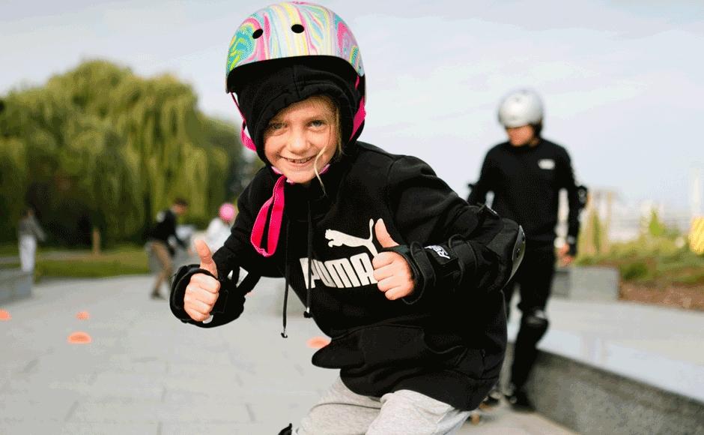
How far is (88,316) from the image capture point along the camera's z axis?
977cm

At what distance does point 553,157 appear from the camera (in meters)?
4.46

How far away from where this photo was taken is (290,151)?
6.74ft

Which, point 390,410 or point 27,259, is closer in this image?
point 390,410

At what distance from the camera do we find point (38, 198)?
1764 centimetres

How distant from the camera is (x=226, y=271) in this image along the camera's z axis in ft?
7.59

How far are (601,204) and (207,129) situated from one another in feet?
70.5

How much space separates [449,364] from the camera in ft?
6.85

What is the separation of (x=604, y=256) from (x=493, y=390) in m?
11.6

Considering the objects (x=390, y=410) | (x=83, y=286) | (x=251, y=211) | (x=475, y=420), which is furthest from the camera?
(x=83, y=286)

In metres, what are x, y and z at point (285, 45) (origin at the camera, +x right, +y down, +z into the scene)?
(-0.18, -0.46, 1.98)

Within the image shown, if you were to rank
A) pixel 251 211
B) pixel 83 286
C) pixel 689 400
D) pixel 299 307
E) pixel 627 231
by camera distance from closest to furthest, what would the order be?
pixel 251 211
pixel 689 400
pixel 299 307
pixel 83 286
pixel 627 231

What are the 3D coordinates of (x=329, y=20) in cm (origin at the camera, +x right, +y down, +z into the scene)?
(-6, -55, 210)

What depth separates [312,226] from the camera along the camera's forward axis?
216cm

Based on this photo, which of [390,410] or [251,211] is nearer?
[390,410]

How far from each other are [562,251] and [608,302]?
26.7 ft

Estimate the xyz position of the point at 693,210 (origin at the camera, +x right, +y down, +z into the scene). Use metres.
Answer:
(10.35, -0.22, 22.64)

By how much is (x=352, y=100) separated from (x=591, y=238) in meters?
16.1

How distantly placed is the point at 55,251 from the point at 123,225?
10379 millimetres

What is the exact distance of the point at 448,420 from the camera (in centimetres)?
204

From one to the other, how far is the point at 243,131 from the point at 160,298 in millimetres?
10935

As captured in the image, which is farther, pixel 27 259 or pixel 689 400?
pixel 27 259

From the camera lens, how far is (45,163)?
16.0m
